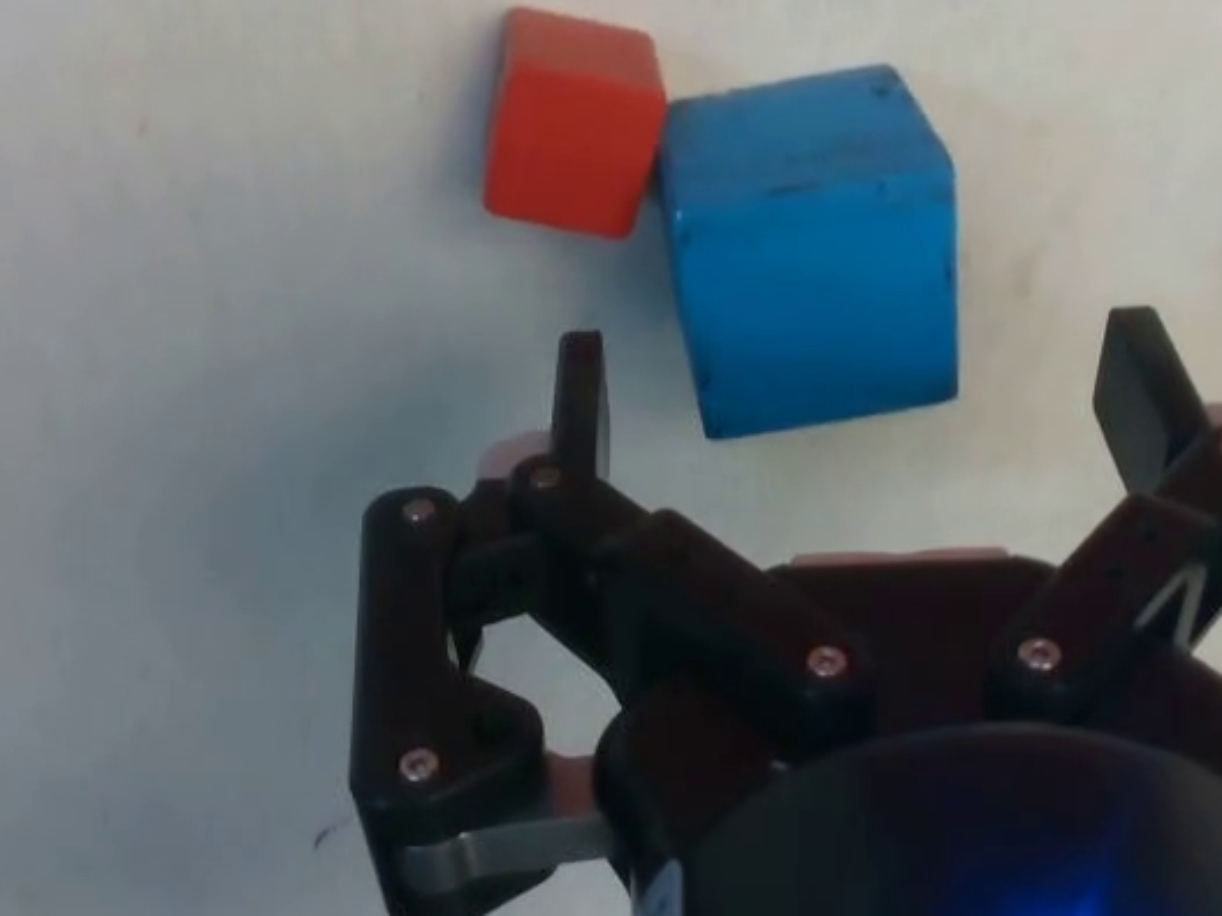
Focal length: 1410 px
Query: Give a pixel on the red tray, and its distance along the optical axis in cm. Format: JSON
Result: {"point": null, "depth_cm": null}
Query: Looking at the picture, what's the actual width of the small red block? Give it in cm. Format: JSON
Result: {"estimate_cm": 3.0}
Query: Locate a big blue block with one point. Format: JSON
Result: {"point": [810, 244]}
